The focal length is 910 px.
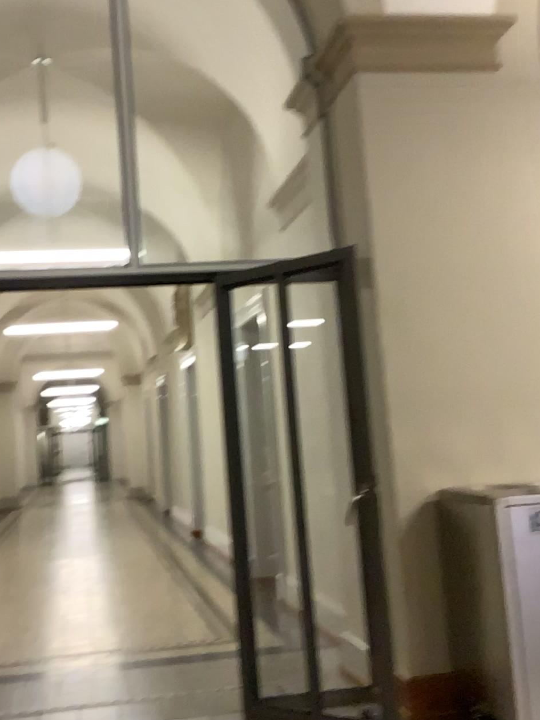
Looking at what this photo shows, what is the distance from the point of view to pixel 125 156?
4.00 metres

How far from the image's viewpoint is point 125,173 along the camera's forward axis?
13.1ft

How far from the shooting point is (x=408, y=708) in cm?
408

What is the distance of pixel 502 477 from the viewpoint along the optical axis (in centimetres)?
436

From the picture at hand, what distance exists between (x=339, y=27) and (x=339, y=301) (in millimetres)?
1414

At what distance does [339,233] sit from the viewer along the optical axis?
442 centimetres

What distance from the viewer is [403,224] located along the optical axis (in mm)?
4392

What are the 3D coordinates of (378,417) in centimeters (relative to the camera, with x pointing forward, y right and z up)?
(427, 50, -26)

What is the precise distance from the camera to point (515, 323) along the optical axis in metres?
4.47

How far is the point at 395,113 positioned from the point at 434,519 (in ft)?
6.41

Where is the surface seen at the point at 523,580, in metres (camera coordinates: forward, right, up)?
(3.63, 0.98, -0.85)

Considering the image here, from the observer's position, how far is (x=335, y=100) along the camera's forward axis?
14.6ft

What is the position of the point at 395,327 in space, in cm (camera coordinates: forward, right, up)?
(434, 59, 16)

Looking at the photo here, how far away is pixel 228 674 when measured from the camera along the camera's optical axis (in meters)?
4.95
